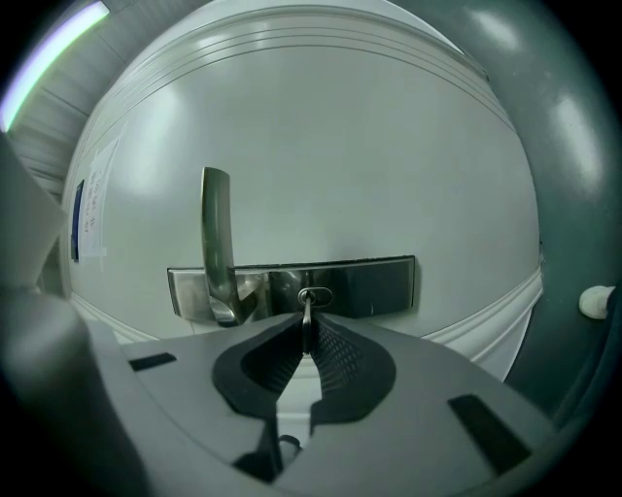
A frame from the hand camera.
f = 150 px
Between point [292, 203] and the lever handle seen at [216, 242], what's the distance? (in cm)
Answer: 9.4
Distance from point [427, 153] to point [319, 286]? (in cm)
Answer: 25.5
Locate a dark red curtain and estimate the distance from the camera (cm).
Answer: no dark red curtain in view
